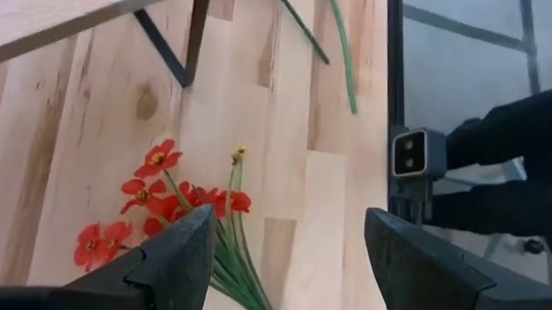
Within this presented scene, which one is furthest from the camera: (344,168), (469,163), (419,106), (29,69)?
(419,106)

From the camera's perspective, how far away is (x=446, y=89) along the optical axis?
1.582m

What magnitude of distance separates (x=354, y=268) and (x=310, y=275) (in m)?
0.048

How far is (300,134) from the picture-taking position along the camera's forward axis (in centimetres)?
33.5

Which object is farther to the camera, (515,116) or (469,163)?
(469,163)

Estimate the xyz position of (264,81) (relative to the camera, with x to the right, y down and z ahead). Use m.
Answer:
(-0.011, -0.073, 0.334)

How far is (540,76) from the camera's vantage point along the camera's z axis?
182.9cm

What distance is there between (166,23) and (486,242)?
160.0 cm

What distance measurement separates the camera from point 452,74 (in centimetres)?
161.8

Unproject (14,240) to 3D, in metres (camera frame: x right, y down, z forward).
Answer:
(-0.197, 0.065, 0.239)

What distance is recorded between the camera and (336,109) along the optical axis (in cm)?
35.4

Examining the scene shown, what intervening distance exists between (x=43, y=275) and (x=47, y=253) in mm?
17

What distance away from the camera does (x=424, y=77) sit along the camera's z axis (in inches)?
61.16

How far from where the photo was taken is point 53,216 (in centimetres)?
25.1

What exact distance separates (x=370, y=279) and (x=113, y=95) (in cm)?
29.7

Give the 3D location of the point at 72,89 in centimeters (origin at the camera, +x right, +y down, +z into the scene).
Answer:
(-17.2, -5.5, 27.4)

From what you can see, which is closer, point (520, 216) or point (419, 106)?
point (520, 216)

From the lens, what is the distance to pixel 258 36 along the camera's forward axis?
341 millimetres

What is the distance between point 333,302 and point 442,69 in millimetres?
1585

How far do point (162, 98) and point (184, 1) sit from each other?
0.337ft

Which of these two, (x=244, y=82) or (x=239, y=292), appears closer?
(x=239, y=292)

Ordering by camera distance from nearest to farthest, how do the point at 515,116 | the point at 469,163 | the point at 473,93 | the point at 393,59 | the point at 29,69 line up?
the point at 29,69 → the point at 393,59 → the point at 515,116 → the point at 469,163 → the point at 473,93

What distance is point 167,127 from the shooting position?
0.293m
